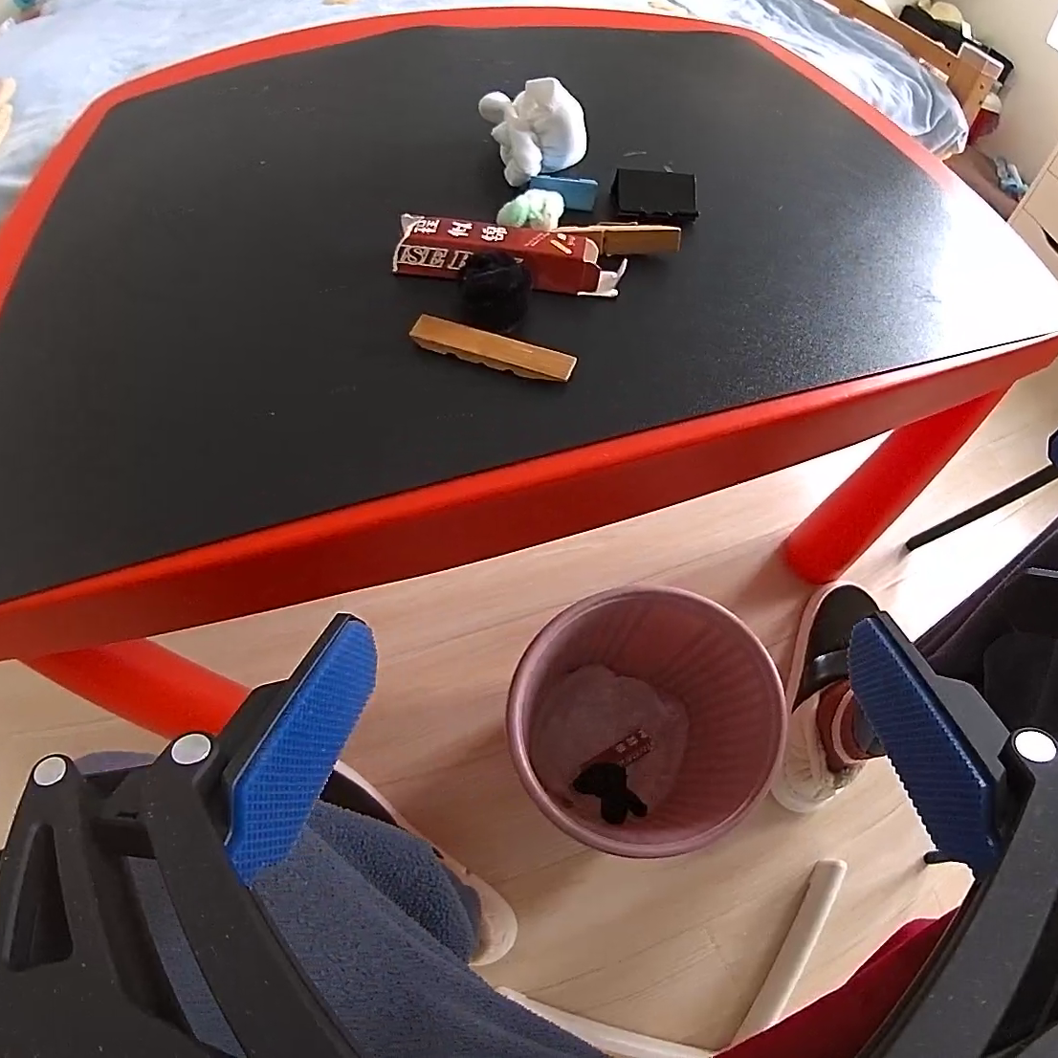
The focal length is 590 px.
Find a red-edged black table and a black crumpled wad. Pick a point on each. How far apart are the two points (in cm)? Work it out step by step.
Red-edged black table: at (318, 522), depth ≈ 15.9 cm
Black crumpled wad: at (494, 289), depth ≈ 20.0 cm
Difference in the image plane ≈ 9.1 cm
Depth difference = 20.0 − 15.9 = 4.1 cm
Distance = √(difference in the image plane² + depth difference²) = √(9.1² + 4.1²) = 10.0 cm
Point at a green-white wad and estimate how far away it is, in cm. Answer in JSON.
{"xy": [533, 207], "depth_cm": 22.8}
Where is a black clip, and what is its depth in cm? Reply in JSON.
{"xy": [654, 193], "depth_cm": 26.1}
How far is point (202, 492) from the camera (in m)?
0.155
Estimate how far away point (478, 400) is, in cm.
19.2
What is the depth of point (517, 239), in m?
0.219
